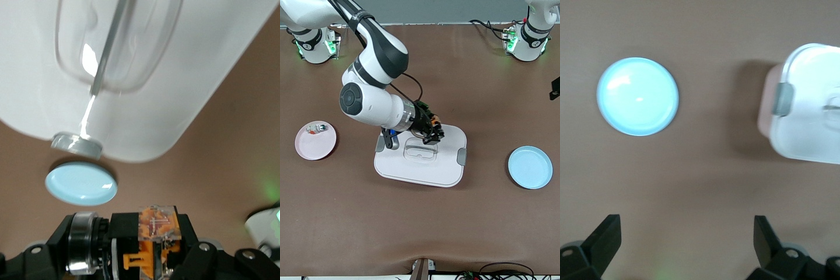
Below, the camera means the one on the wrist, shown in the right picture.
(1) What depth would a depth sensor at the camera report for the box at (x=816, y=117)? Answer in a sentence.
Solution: In camera coordinates, the box at (x=816, y=117) has a depth of 474 millimetres.
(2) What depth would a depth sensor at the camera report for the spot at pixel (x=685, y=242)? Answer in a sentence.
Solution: In camera coordinates, the spot at pixel (x=685, y=242) has a depth of 661 millimetres.
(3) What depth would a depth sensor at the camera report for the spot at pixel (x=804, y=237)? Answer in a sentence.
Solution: In camera coordinates, the spot at pixel (x=804, y=237) has a depth of 717 millimetres.
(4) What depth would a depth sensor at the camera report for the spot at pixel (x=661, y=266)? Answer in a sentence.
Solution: In camera coordinates, the spot at pixel (x=661, y=266) has a depth of 665 millimetres.
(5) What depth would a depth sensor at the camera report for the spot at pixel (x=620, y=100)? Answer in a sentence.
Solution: In camera coordinates, the spot at pixel (x=620, y=100) has a depth of 550 millimetres.
